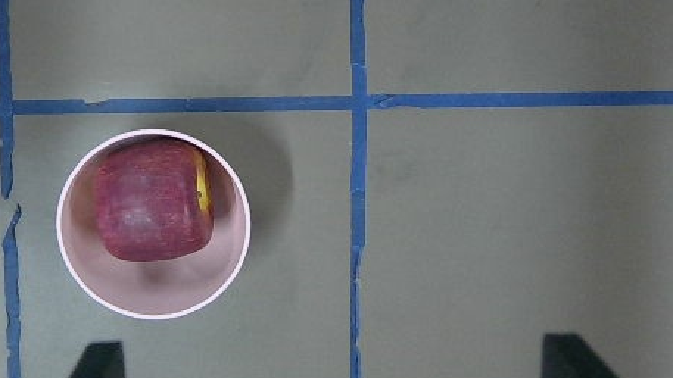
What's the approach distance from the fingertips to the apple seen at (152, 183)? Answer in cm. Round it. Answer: 25 centimeters more.
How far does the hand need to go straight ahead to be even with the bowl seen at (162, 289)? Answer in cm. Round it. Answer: 28 centimeters along the approach axis.
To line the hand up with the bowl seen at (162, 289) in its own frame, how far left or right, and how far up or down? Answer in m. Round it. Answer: It's 0.09 meters to the left and 0.09 meters down.
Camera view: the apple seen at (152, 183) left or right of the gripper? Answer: Left!
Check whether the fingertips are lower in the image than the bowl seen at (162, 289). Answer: Yes.
